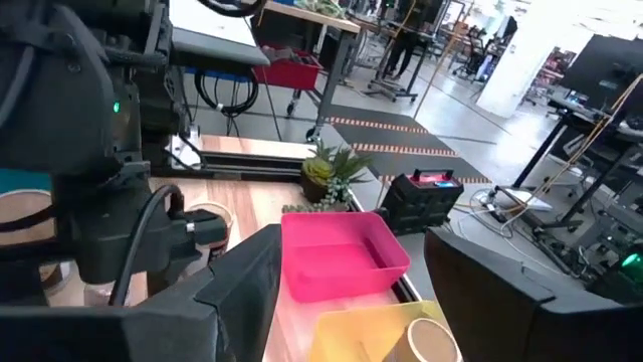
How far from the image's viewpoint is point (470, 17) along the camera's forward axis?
17.585 feet

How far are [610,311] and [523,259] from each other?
9.180 ft

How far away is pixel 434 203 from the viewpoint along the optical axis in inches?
83.73

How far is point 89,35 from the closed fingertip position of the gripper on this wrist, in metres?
0.169

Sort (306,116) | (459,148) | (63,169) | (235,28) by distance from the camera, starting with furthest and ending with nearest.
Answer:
(459,148) → (306,116) → (235,28) → (63,169)

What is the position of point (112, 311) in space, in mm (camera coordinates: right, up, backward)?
(-23, -14, -35)

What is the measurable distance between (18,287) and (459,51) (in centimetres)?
660.7

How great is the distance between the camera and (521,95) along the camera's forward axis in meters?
5.061

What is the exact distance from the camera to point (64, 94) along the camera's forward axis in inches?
6.02

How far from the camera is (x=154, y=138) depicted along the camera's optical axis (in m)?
0.568

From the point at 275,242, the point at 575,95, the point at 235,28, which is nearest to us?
the point at 275,242

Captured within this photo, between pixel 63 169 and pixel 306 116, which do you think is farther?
pixel 306 116

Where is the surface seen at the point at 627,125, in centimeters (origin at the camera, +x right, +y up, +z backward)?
(209.1, 39.9, -224.1)

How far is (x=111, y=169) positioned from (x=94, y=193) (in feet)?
0.108

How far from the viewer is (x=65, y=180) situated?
0.685ft

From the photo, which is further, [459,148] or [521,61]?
[521,61]

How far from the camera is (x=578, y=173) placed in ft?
11.171

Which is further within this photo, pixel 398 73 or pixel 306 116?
pixel 398 73

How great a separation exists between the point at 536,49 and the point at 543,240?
137.13 inches

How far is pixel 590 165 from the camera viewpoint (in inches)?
116.78

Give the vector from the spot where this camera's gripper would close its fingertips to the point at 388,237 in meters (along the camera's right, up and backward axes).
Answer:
(0.094, -0.074, -0.439)

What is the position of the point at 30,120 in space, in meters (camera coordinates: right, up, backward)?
(-0.138, 0.029, -0.150)

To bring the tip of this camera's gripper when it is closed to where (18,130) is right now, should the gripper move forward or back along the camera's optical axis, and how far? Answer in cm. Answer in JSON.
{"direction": "forward", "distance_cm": 4.0}

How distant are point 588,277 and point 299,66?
274.6 centimetres

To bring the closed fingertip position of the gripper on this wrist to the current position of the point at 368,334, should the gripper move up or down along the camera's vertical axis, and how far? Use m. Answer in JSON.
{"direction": "down", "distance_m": 0.187}

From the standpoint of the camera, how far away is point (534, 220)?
2.800 meters

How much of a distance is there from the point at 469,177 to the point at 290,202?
3.154 metres
